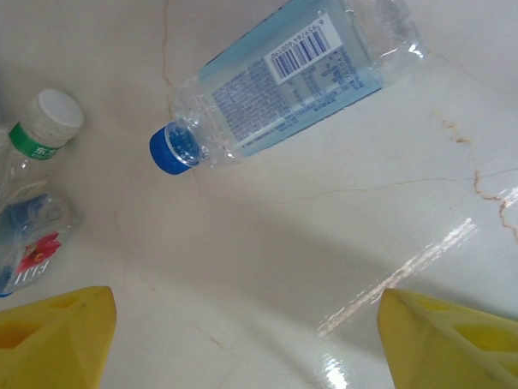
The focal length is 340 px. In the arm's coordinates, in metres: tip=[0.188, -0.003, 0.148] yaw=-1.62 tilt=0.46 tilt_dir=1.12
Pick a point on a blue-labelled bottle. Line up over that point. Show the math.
Blue-labelled bottle: at (343, 38)
Spot straight below the gripper: (335, 180)
Error right in the image ≈ 0.007 m
Error up in the image ≈ 0.076 m
Image right, in the arm's axes = (cos(yaw), sin(yaw)) = (cos(-1.62), sin(-1.62)) = (-0.049, -0.999)
Image up, in the arm's axes = (-sin(yaw), cos(yaw)) = (0.999, -0.049)
Move = error right × image right + error up × image up = 0.007 × (-0.049, -0.999) + 0.076 × (0.999, -0.049) = (0.076, -0.011) m
Goal = tip + move = (0.188, -0.003) + (0.076, -0.011) = (0.264, -0.014) m
Length of the move = √(0.076² + (-0.011)²) = 0.077 m
Lined up before the move (within 0.02 m)? 0.077 ≥ 0.02, so no
